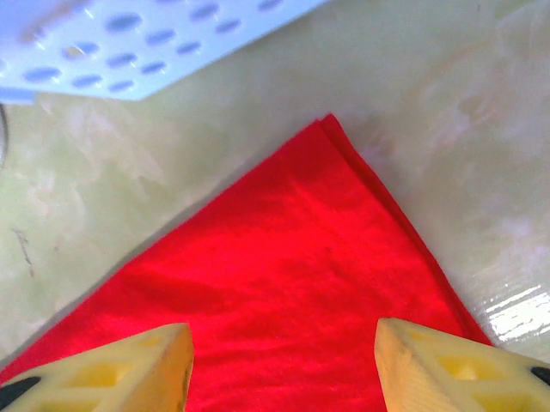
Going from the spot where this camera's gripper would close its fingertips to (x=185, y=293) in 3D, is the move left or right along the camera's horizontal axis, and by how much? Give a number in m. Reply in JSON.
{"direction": "left", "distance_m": 0.044}

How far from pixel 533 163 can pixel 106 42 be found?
12.9 centimetres

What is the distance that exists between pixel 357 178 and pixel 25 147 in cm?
16.5

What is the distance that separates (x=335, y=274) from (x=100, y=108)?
12.7 cm

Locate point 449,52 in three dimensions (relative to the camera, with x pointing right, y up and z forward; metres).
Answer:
(0.055, 0.049, 0.106)

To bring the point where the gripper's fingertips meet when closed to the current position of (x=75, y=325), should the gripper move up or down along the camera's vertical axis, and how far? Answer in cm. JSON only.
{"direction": "down", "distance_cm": 2.7}

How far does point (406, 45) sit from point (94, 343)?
198mm

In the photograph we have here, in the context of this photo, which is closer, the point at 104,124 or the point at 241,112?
the point at 241,112

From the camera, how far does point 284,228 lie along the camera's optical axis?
5.21 inches

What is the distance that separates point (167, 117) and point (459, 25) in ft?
0.367

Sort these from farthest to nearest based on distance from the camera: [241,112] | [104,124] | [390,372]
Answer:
[104,124], [241,112], [390,372]

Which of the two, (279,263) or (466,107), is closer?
(466,107)

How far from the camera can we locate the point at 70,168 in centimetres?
16.2

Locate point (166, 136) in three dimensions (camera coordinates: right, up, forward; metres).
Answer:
(-0.048, 0.030, 0.143)

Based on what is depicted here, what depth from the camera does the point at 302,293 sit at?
0.135 m

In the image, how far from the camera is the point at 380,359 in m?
0.090

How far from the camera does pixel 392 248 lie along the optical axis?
0.400 feet

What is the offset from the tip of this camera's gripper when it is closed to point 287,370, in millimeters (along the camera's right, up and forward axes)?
(3, -34, 51)

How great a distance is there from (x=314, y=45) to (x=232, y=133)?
0.146 ft

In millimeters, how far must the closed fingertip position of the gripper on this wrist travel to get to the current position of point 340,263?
44

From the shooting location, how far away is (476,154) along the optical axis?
109 millimetres

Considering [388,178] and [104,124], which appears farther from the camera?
[104,124]

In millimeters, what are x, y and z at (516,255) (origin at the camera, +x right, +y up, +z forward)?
(80, -16, 111)

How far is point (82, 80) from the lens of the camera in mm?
96

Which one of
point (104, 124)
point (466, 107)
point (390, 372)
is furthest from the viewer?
point (104, 124)

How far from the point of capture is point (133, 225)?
15.6 centimetres

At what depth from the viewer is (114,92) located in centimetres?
11.6
